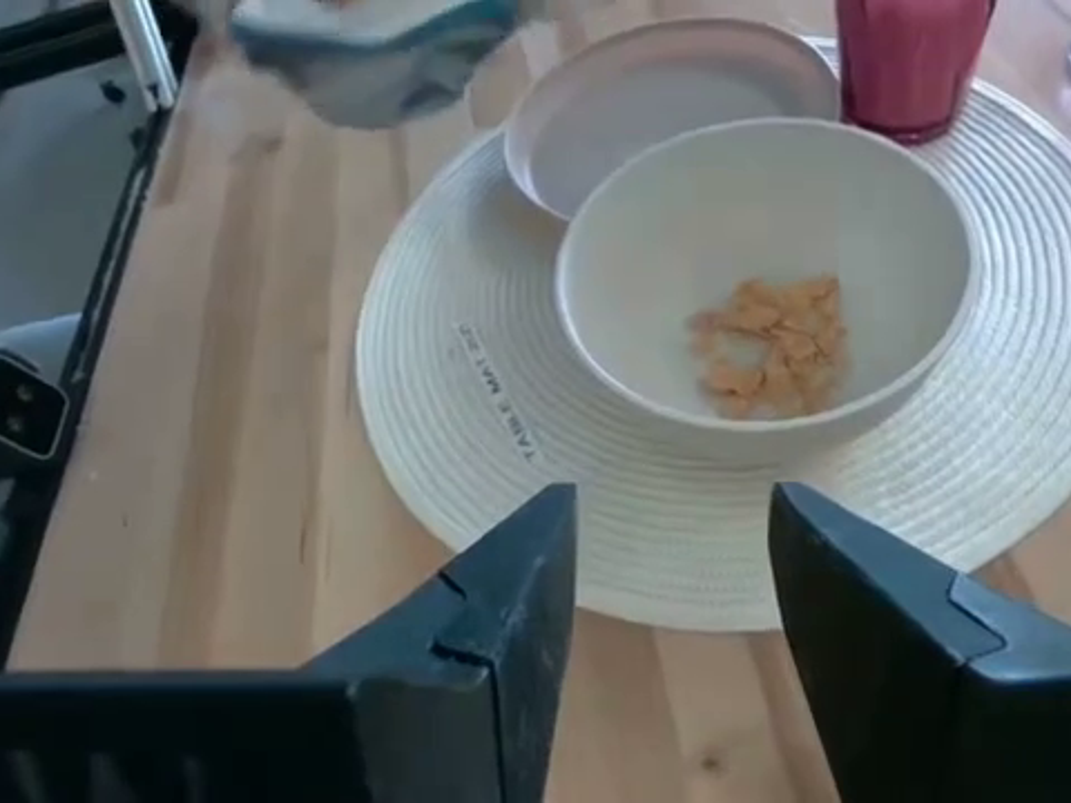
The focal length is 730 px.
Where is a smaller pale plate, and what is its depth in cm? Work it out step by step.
Location: (659, 101)
Edge pixels: (508, 158), (809, 46)
Apparent size = √((809 - 508)² + (158 - 46)²) = 321 px
Actual size ≈ 18.9 cm
Distance from the camera = focal length · actual size / apparent size = 730 · 18.9 / 321 = 43.0 cm
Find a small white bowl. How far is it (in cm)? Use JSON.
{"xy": [759, 266], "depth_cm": 33.7}
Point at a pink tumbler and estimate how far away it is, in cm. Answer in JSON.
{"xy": [909, 54], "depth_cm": 33.6}
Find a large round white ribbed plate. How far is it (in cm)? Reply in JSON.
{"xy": [1027, 335], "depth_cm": 30.3}
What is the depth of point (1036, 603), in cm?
24.6
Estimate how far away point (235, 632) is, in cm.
29.6
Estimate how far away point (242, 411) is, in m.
0.364
